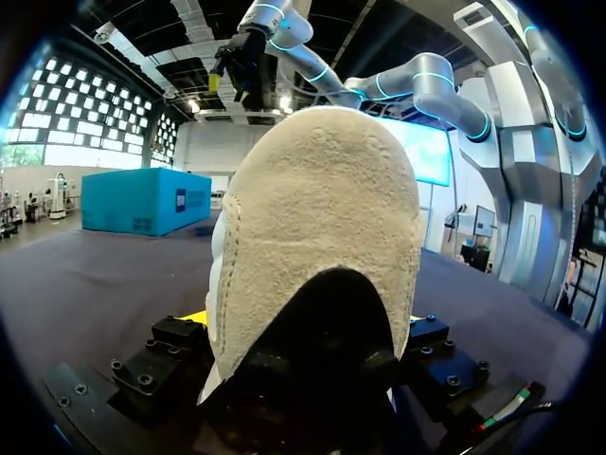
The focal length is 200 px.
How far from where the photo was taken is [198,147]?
5621 mm

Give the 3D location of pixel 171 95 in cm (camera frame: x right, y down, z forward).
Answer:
(-378.7, -400.4, 389.8)

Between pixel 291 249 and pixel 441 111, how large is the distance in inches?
22.51

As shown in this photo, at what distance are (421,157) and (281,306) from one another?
2.189 m

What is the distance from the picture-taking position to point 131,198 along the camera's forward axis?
0.297 meters

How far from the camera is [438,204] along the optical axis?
273.7cm

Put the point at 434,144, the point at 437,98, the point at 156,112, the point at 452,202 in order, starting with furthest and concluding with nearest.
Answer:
the point at 156,112
the point at 452,202
the point at 434,144
the point at 437,98

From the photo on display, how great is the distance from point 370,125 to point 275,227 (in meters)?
0.041

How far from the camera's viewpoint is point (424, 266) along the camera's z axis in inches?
12.27

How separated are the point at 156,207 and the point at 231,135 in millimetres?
6693

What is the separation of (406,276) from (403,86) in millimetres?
646

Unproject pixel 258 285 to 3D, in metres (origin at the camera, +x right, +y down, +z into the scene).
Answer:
(-0.011, 0.014, 0.050)

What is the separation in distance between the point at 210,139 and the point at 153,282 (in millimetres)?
6961

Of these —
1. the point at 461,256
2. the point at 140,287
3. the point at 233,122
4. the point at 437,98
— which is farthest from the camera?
the point at 233,122

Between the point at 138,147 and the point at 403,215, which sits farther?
the point at 138,147

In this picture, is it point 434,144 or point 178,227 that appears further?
point 434,144

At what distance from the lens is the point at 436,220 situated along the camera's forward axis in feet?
9.183

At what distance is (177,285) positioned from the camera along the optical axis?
172 millimetres

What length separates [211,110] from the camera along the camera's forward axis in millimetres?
5294

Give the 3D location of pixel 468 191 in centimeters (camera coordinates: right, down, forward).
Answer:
(257.0, -62.0, 224.3)

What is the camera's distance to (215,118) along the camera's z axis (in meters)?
5.626

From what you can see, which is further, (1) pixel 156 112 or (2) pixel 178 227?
(1) pixel 156 112

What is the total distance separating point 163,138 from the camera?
486.6 centimetres
